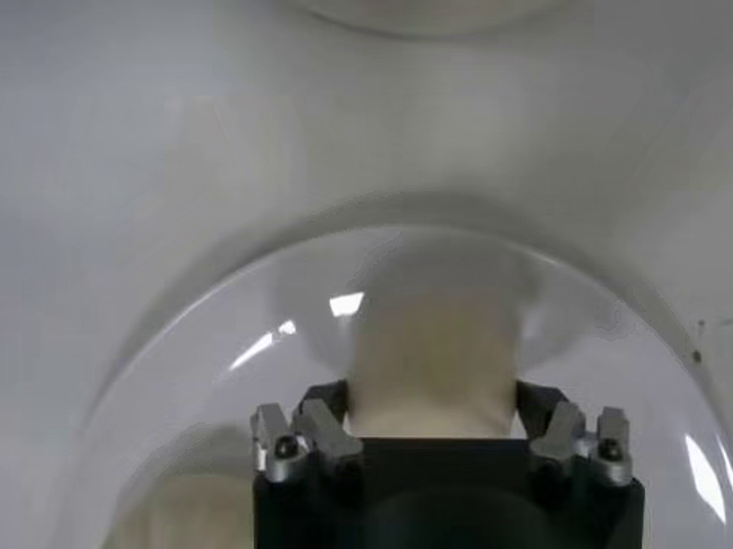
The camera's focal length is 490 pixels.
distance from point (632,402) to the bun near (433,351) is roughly ten centimetres
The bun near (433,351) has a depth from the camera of twenty-three centimetres.
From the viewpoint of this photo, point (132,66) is twenty-six centimetres away.
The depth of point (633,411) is twenty-three centimetres.
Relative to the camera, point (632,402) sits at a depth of twenty-three centimetres.
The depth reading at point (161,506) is twenty-three centimetres.
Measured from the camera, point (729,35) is twenty-five centimetres away.
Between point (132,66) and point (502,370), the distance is twenty-four centimetres.
